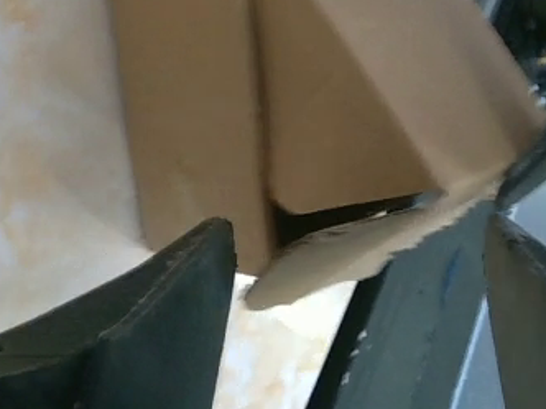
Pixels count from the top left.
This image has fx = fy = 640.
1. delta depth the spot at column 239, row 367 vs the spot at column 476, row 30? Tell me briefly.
About 6.3cm further away.
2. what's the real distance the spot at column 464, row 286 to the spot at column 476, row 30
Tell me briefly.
Roughly 23.9cm.
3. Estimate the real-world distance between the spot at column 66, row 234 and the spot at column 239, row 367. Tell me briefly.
Approximately 10.0cm.
